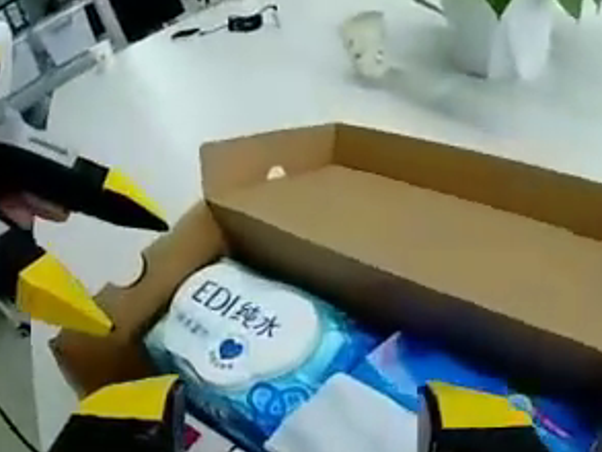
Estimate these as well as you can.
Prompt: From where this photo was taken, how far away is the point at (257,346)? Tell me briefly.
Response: Looking through the camera, the point at (257,346) is about 23.1 centimeters away.

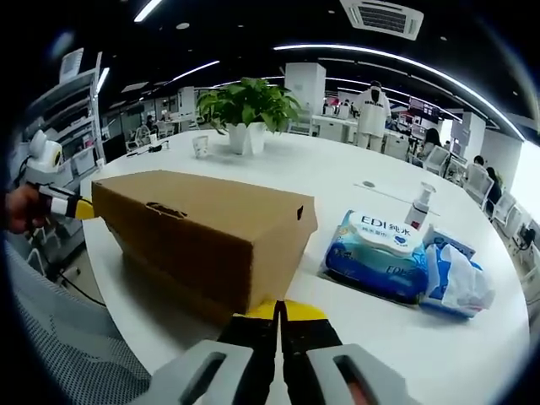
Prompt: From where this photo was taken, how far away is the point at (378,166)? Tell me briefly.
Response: Looking through the camera, the point at (378,166) is about 64.4 centimeters away.

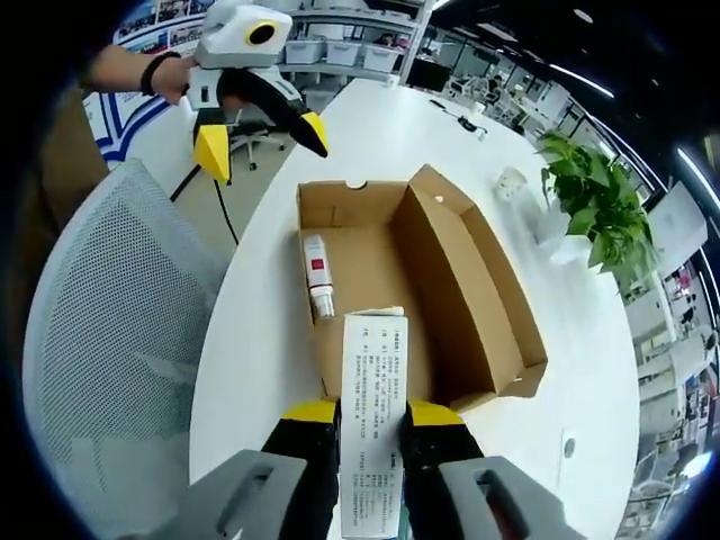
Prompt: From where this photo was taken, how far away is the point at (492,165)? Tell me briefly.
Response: Looking through the camera, the point at (492,165) is about 63.0 centimeters away.

